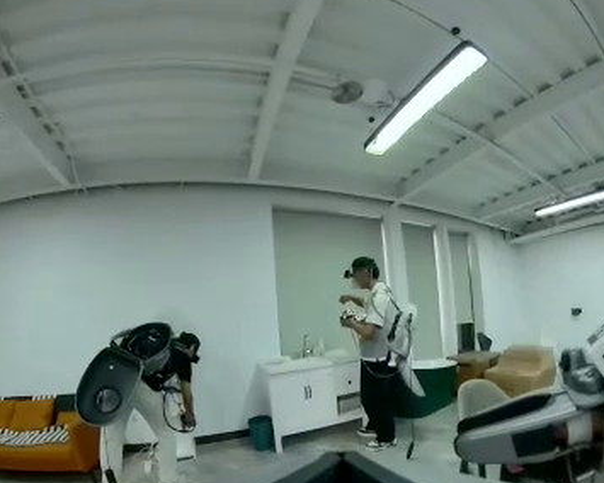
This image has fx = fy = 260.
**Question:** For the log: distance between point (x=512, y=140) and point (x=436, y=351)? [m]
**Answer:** 2.83

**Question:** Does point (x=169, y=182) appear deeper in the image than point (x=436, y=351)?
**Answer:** No.

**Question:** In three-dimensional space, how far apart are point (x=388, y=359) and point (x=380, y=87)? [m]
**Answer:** 1.98

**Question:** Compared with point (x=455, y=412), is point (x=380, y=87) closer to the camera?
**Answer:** Yes.

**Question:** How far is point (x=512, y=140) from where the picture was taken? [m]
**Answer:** 2.14

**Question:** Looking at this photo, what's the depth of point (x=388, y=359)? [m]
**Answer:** 1.86

